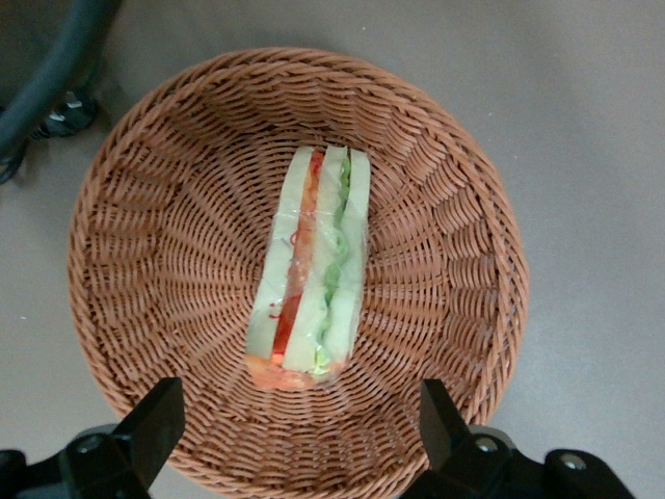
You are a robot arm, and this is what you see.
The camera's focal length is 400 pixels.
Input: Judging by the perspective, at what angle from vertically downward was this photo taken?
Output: 12 degrees
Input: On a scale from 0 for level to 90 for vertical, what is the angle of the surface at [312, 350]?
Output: 41 degrees
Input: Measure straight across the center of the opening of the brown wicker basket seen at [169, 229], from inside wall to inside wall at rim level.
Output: 27cm
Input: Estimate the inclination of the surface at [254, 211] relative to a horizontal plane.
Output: 4 degrees
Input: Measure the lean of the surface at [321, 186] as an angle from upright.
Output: 40 degrees
